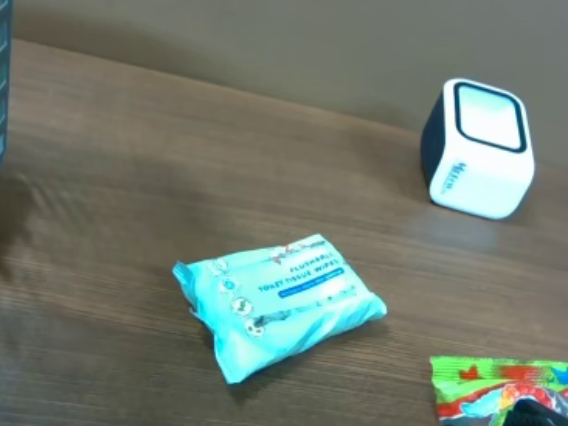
What's the camera's distance to the small white scanner at (478,157)?
Options: 45.7 cm | 196.7 cm | 94.8 cm | 408.4 cm
-> 45.7 cm
Hey, how wide's the small white scanner at (478,157)?
Options: 81.4 cm | 42.4 cm | 11.5 cm | 22.1 cm
-> 11.5 cm
